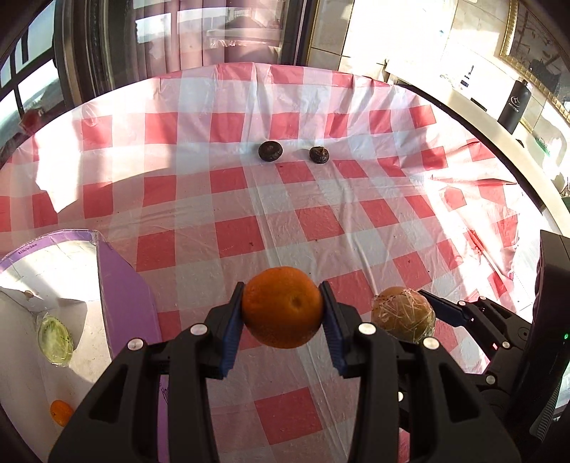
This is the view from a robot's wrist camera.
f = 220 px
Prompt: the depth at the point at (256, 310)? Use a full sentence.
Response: The distance between the lens and the point at (256, 310) is 9 centimetres.

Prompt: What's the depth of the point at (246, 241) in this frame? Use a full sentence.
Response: The point at (246, 241) is at a depth of 27 centimetres.

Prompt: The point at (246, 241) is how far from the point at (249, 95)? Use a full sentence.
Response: A string stretched from the point at (249, 95) to the point at (246, 241) would measure 23 centimetres.

